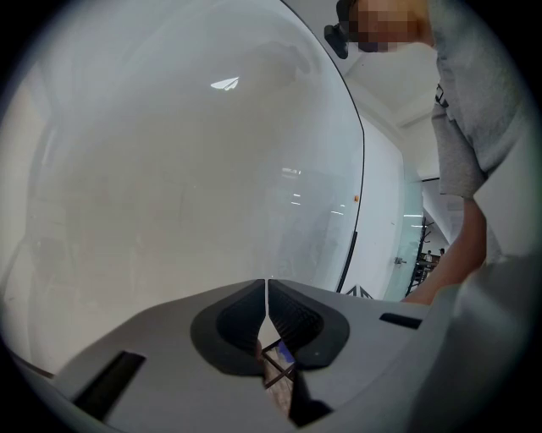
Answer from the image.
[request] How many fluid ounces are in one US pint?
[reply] 16 fluid ounces
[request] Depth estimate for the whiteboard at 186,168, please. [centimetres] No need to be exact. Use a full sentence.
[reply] The distance from the camera to the whiteboard at 186,168 is 9 cm.
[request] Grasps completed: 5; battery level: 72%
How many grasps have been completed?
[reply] 5 grasps have been completed.
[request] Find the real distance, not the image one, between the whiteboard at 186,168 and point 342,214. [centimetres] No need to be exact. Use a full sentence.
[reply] The distance separating the whiteboard at 186,168 and point 342,214 is roughly 41 cm.
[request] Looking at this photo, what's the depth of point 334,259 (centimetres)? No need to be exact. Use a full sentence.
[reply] Measured from the camera, point 334,259 is 38 cm away.
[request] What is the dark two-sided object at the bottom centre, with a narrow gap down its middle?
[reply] It looks like the pair of jaws of the gripper.
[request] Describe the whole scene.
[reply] A fisheye view from a gripper looks toward a big, shiny pale surface that fills much of the picture. A person in a grey short-sleeved top is on the right, with their face blurred out. Behind them are a white wall and a doorway into another part of the room.
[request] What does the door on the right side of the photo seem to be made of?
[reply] It seems to be made of glass.
